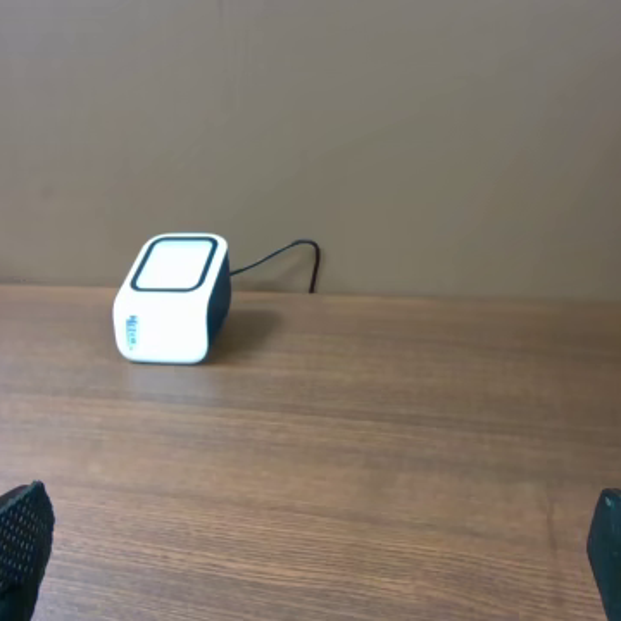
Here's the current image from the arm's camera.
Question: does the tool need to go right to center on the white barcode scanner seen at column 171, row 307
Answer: Nope

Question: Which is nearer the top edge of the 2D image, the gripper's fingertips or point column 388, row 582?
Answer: The gripper's fingertips.

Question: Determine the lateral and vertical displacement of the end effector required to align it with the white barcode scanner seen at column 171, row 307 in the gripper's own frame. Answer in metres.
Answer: Left by 0.134 m, down by 0.133 m.

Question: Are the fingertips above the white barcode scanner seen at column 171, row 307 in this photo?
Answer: Nope.

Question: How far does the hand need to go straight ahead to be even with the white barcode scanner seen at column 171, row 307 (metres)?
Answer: Roughly 0.376 m.

